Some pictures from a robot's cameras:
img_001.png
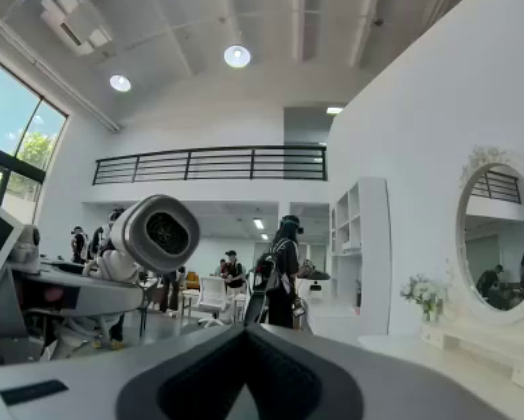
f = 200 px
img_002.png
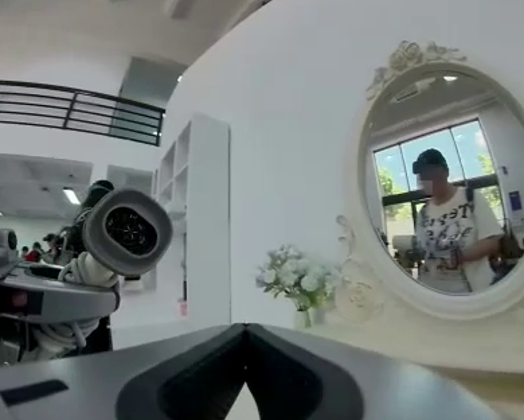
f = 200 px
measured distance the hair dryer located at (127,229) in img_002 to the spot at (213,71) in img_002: 205 centimeters.
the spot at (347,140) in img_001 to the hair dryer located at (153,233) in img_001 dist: 313 centimeters.
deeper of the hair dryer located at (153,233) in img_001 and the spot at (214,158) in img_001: The spot at (214,158) in img_001.
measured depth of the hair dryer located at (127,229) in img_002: 14 centimeters.
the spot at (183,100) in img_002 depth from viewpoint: 234 centimeters.
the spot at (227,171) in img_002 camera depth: 117 centimeters.
